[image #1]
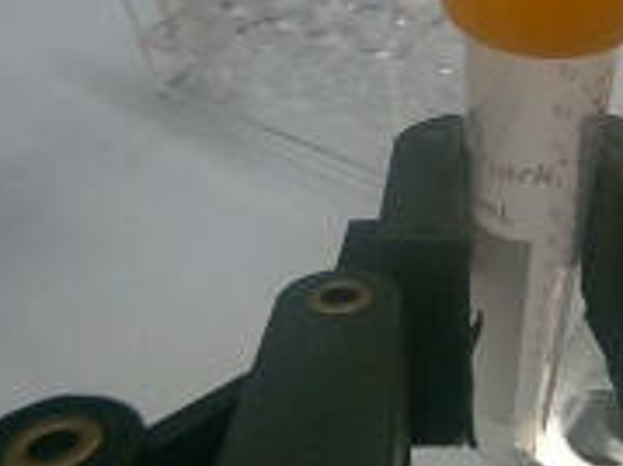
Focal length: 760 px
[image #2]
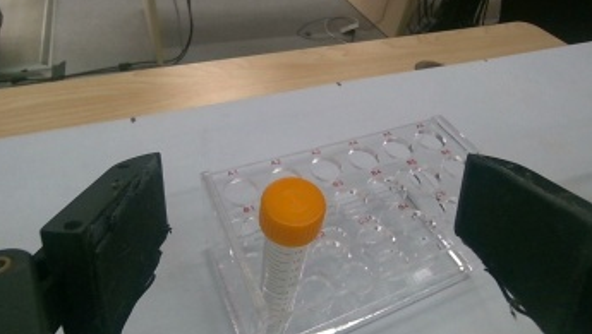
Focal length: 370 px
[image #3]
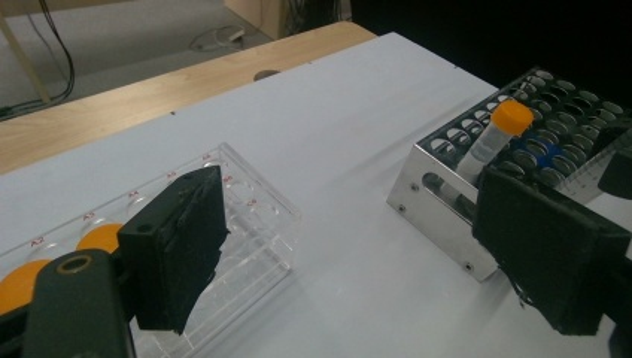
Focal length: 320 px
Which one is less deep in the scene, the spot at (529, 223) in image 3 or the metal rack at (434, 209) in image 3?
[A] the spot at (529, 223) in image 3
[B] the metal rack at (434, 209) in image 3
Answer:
A
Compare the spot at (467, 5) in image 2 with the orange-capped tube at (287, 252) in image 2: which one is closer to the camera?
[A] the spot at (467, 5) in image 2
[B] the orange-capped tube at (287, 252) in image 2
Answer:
B
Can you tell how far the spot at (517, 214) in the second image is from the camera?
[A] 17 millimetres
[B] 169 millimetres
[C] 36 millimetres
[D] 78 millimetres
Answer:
D
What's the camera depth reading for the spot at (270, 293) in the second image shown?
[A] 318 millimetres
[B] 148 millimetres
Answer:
B
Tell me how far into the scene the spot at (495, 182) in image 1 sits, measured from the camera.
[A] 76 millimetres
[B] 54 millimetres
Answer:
A
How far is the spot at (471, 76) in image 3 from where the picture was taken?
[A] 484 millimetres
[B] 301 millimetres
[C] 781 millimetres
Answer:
A
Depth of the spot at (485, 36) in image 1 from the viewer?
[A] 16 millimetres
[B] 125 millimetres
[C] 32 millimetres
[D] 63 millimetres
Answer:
D
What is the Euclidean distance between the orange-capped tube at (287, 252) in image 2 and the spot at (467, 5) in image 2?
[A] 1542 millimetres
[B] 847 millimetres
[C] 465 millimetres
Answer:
A
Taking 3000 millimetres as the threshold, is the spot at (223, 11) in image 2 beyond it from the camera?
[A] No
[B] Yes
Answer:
A
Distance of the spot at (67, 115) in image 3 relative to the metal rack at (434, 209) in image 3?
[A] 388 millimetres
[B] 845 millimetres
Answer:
A
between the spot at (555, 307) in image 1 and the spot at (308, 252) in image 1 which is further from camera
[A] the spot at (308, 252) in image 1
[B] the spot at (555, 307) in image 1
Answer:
A
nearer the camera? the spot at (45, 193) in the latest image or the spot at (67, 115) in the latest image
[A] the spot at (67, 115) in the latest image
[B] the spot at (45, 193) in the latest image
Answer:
B
